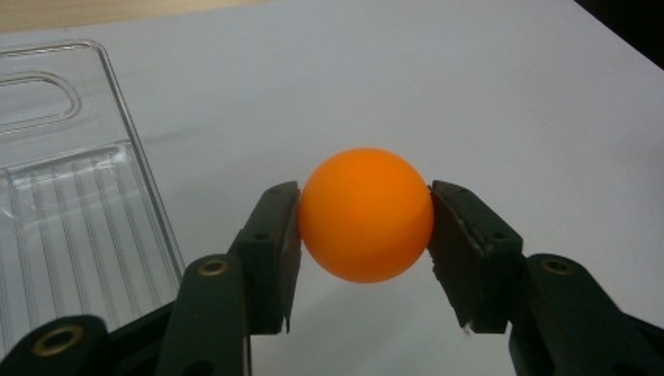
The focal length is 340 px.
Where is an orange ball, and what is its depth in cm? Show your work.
Position in the image: (365, 210)
Edges: (318, 168), (412, 262)
Apparent size = sqrt((412 - 318)^2 + (262 - 168)^2) = 133 px
Physical size ≈ 3.5 cm
Depth = focal length * physical size / apparent size = 340 * 3.5 / 133 = 8.9 cm
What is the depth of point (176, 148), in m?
0.220
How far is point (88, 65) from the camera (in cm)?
23.5
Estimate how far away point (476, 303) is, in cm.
7.1
